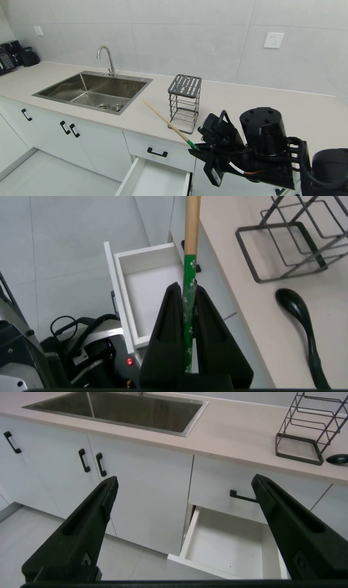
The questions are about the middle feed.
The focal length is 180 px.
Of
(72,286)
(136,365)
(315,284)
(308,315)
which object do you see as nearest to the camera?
(308,315)

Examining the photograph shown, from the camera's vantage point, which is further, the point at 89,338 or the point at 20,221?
the point at 20,221

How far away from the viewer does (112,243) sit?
1193mm

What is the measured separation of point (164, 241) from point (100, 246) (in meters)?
0.673

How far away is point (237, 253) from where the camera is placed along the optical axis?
1.108 ft

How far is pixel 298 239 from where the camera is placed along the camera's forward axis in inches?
14.42

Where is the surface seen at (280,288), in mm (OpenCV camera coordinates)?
(202, -12, 323)

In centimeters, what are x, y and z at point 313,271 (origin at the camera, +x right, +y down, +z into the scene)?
(27.7, -4.4, 33.8)

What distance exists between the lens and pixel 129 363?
76.1cm

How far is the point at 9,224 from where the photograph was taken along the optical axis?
126.8cm

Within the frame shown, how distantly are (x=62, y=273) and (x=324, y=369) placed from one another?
132.5cm

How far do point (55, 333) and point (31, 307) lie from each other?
17.22 inches

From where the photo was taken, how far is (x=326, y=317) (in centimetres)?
31.5

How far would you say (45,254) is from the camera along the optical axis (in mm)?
1191

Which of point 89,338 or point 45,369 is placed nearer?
point 45,369

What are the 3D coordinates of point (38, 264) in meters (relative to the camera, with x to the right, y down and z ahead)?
(-0.892, -0.199, 1.165)

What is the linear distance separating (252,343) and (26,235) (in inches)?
62.33

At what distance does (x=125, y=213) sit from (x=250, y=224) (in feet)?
3.616

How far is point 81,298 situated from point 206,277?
0.929 m

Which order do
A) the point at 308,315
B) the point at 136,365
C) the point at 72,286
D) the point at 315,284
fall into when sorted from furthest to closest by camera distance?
the point at 72,286 → the point at 136,365 → the point at 315,284 → the point at 308,315

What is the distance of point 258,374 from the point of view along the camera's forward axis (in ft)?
1.028

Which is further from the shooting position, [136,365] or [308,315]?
[136,365]

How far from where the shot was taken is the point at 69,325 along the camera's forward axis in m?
0.824
